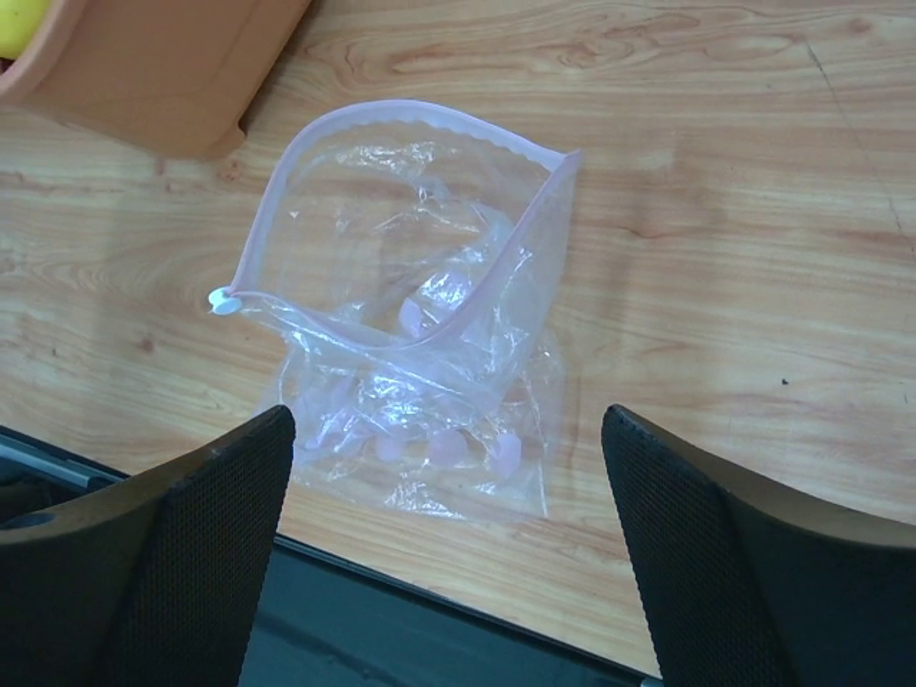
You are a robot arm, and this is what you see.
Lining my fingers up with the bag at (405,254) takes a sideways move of 1.2 in left.
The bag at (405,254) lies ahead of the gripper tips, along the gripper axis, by 8.6 in.
